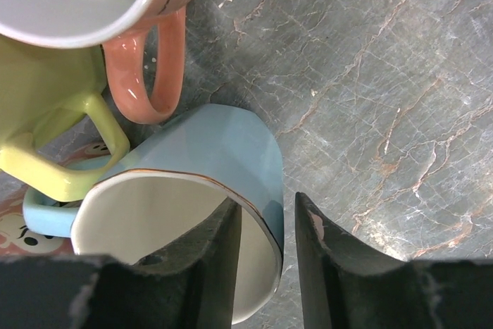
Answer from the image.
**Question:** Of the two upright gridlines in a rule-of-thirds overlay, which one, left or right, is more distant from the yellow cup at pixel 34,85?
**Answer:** right

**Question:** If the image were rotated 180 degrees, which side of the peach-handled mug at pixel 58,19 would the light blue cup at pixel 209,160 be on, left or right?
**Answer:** left

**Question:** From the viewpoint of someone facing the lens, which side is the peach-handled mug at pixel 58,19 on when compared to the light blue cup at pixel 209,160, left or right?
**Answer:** right

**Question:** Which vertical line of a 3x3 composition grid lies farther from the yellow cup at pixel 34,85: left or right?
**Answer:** right

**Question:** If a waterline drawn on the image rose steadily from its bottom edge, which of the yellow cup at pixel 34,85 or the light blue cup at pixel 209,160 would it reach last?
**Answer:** the yellow cup

